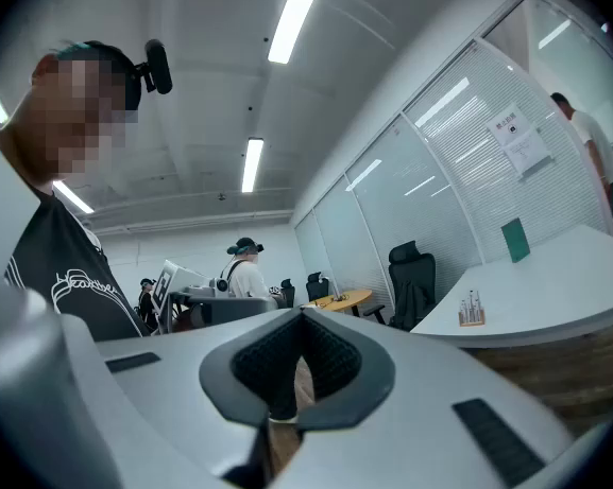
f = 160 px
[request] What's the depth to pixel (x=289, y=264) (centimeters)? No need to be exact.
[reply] roughly 400 cm
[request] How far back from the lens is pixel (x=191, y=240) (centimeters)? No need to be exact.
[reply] roughly 337 cm
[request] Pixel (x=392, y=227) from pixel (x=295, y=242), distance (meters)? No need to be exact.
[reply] roughly 2.89 m
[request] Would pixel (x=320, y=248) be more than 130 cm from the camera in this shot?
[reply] yes
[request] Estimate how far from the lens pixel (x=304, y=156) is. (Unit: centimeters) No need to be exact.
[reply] roughly 315 cm
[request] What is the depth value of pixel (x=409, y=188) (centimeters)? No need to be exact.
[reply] roughly 142 cm
